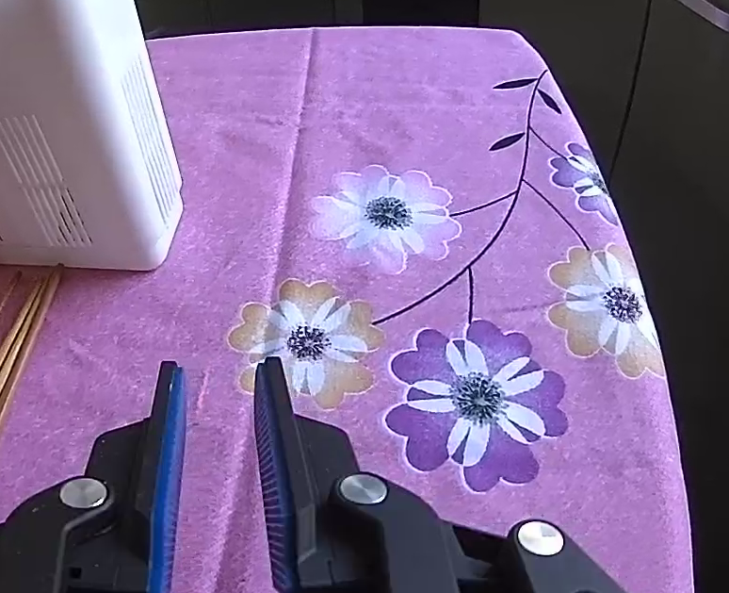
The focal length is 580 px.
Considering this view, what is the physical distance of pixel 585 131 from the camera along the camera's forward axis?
0.78m

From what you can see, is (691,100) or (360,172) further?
(691,100)

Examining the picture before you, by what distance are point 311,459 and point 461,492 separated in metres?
0.12

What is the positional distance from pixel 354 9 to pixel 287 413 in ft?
5.65

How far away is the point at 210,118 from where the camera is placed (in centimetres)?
34.0

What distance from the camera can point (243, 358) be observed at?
23.0 cm

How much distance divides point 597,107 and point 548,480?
2.211 feet

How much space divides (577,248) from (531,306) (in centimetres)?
4.6

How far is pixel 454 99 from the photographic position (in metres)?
0.35

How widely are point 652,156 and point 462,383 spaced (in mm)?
579

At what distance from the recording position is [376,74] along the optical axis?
0.37m

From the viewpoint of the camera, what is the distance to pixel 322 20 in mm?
1773

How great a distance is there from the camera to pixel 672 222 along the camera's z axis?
65.3 centimetres

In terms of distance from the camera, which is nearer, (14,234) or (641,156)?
(14,234)

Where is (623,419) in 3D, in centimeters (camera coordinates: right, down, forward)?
(10.5, 4.9, 21.2)

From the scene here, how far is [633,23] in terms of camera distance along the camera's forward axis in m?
0.59

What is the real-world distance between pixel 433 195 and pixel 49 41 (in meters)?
0.20

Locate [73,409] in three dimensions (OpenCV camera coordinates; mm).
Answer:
(-115, 48, 210)

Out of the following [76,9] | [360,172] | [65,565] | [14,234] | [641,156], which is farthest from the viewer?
[641,156]

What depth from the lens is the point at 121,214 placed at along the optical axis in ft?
0.74

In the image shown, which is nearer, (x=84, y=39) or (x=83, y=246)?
(x=84, y=39)

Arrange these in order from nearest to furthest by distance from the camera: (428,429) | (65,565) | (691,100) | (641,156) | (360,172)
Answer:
1. (65,565)
2. (428,429)
3. (360,172)
4. (691,100)
5. (641,156)

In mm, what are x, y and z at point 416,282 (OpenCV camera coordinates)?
(23, -6, 256)
